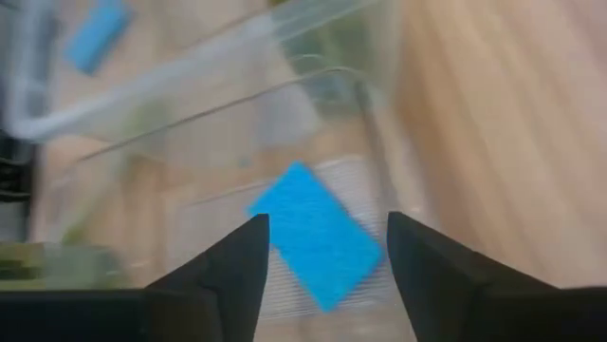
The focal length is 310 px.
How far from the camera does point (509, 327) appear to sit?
0.052 meters

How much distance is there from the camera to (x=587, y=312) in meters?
0.040

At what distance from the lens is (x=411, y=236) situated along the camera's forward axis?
8.6 cm

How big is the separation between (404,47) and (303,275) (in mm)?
212

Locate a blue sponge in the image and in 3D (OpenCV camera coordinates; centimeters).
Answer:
(318, 241), at (1.3, 5.1, 23.0)

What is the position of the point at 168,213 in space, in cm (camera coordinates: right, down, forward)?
(-13.4, 4.1, 30.8)

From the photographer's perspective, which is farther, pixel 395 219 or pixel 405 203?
pixel 405 203

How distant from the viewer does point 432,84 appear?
0.253 metres

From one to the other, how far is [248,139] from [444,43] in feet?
0.634

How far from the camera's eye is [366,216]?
0.241m

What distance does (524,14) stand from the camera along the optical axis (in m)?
0.243

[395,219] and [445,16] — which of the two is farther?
[445,16]

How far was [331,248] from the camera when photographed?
0.226 m

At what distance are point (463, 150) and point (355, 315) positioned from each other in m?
0.148

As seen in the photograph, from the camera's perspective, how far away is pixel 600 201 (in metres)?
0.195

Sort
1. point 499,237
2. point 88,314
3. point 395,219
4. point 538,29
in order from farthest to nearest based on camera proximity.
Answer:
1. point 538,29
2. point 499,237
3. point 395,219
4. point 88,314

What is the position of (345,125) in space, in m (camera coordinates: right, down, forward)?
(0.039, -0.041, 0.269)

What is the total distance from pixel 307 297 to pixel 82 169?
31.6cm
